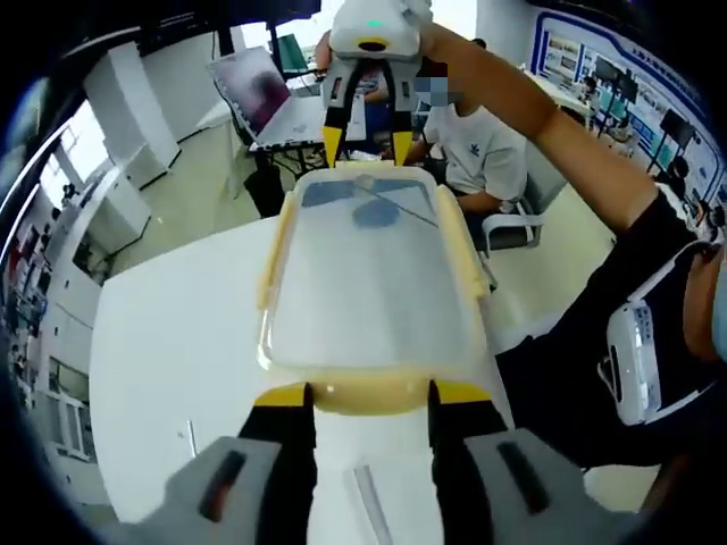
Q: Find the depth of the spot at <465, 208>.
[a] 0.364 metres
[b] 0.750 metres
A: b
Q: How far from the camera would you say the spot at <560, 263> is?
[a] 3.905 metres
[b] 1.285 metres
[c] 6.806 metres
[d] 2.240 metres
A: b
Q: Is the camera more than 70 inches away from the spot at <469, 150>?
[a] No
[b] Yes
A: a
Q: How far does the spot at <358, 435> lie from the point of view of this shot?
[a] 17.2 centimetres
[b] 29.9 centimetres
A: b
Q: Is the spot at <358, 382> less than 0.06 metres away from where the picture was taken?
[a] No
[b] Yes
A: a
